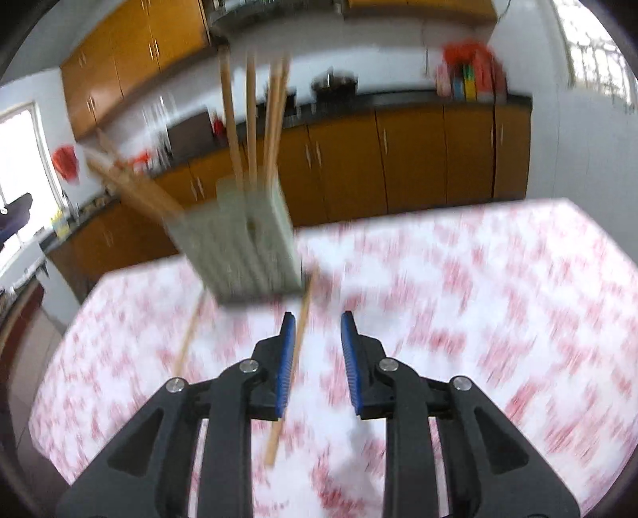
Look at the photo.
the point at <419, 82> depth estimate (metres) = 1.367
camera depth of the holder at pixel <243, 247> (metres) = 0.251
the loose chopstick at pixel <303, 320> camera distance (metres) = 0.265
